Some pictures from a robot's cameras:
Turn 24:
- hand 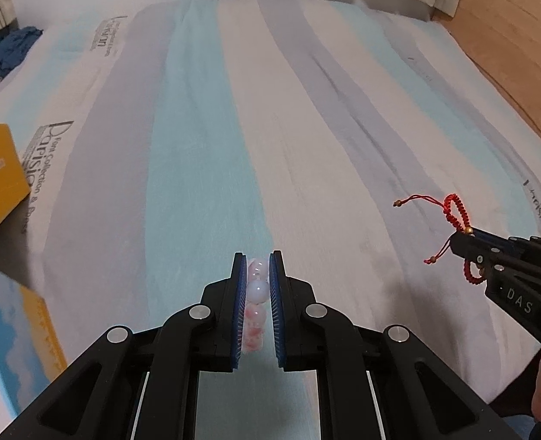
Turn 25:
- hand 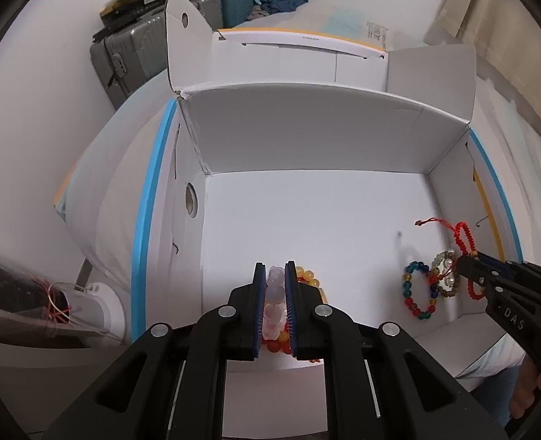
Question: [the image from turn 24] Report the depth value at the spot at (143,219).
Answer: ~294mm

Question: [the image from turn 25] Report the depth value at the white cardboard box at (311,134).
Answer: ~207mm

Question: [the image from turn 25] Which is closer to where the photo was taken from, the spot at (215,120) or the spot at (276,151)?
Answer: The spot at (215,120)

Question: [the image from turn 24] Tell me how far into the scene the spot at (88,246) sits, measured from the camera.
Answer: ~264mm

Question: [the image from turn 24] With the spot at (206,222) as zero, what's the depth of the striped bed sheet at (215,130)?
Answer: ~91mm

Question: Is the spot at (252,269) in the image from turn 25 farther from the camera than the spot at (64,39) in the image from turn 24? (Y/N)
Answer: N

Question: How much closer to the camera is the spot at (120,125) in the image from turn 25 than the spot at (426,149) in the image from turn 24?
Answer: 119mm

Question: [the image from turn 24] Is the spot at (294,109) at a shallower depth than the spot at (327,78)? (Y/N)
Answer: Y

